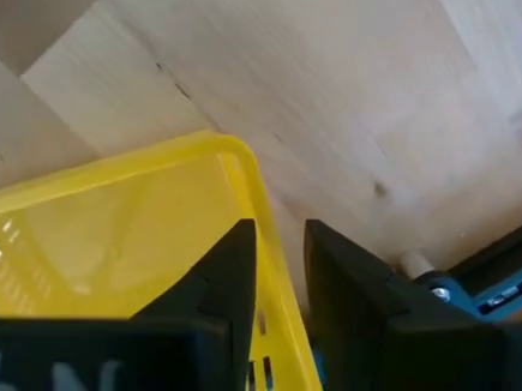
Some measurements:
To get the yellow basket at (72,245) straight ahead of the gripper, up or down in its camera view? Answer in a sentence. In the camera picture, the vertical way to aim at the yellow basket is down.
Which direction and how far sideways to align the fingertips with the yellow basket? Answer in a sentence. The lateral shift required before the jaws line up with the yellow basket is 3.2 in to the left.
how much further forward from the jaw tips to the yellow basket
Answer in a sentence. The forward offset of the yellow basket from the gripper's fingertips along the tool axis is 1.7 in.
